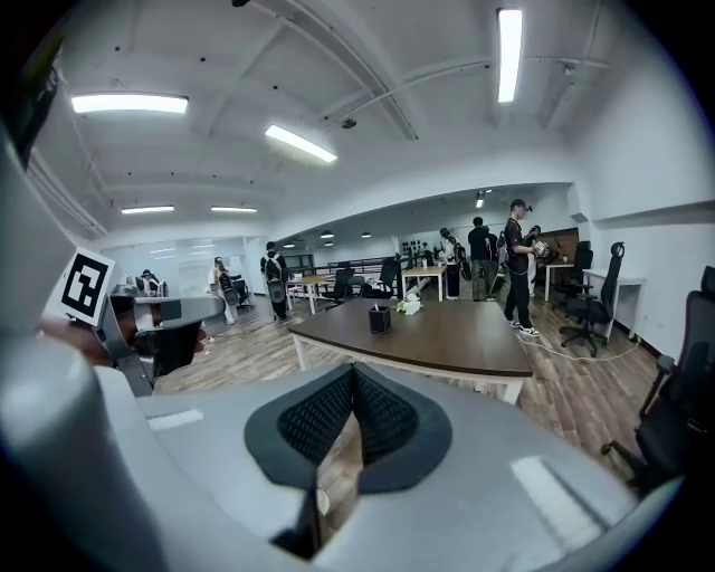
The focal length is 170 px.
what's the real distance the spot at (460, 307) to the spot at (218, 364)
[1] 0.5 metres
[2] 2.9 metres
[3] 0.8 metres
[4] 1.6 metres
2
what's the real distance the spot at (329, 306) to the spot at (496, 184)
[1] 4.2 metres
[2] 8.4 metres
1
what's the real distance the spot at (422, 159) to the spot at (299, 209)
[1] 2.0 metres
[2] 6.5 metres
[3] 3.6 metres
3
Camera-wise, the spot at (422, 159) or the spot at (460, 307), which is closer?
[1] the spot at (460, 307)
[2] the spot at (422, 159)
1
From where this photo was taken, how far away is the spot at (329, 306)?
[1] 1.0 metres
[2] 0.5 metres
[3] 4.0 metres
[4] 2.1 metres
3
Tell me the distance between the camera and the spot at (299, 209).
[1] 10.2 metres
[2] 4.8 metres
[3] 2.2 metres
[4] 22.1 metres
2
camera to the spot at (496, 184) distance pls
[1] 2.1 metres
[2] 1.2 metres
[3] 0.7 metres
[4] 0.4 metres
1
The spot at (218, 364) — depth?
[1] 0.8 metres
[2] 1.8 metres
[3] 0.4 metres
[4] 3.9 metres
2
